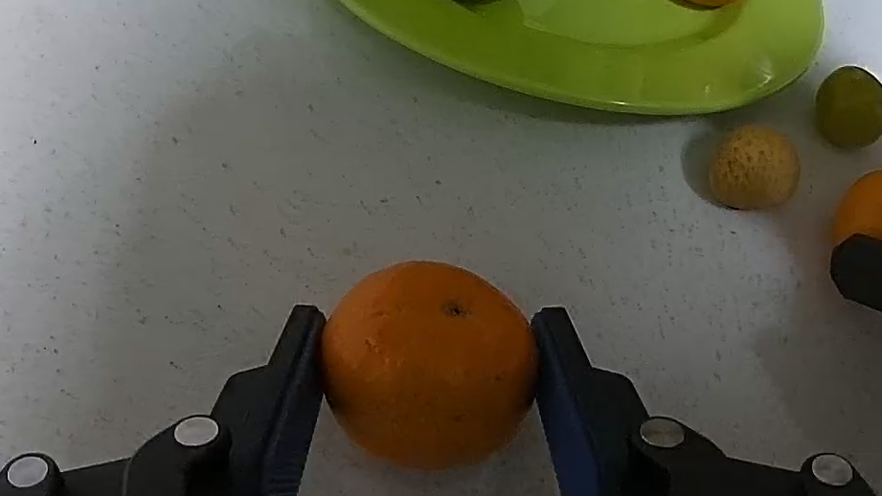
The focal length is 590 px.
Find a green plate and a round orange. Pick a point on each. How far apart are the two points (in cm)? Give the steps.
Green plate: pixel (578, 69), depth ≈ 16.8 cm
Round orange: pixel (430, 363), depth ≈ 9.7 cm
Offset across the image ≈ 7.7 cm
Depth offset = 16.8 - 9.7 = 7.1 cm
Distance = √(offset across the image² + depth offset²) = √(7.7² + 7.1²) = 10.5 cm
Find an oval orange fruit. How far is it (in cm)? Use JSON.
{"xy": [878, 208], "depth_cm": 13.3}
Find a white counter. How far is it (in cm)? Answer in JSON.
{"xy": [4, 193], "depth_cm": 15.2}
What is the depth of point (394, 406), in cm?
9.5
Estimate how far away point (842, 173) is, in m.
0.172
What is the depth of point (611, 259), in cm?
15.1
